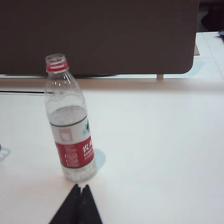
Input: Which is more close to camera, the surface at (44, 18) or the bottle at (69, 121)? Answer in a sentence.
Output: The bottle at (69, 121) is nearer the lens.
Input: closer to camera: the surface at (171, 133) or the surface at (69, 46)? Answer in a sentence.
Output: The closer one is the surface at (171, 133).
Input: Hey, which is nearer the camera, the surface at (23, 58) or the surface at (143, 213)? Answer in a sentence.
Output: I'd say the surface at (143, 213).
Input: Who is nearer to the camera, the surface at (29, 212) or the surface at (31, 41)? Answer in a sentence.
Output: That would be the surface at (29, 212).
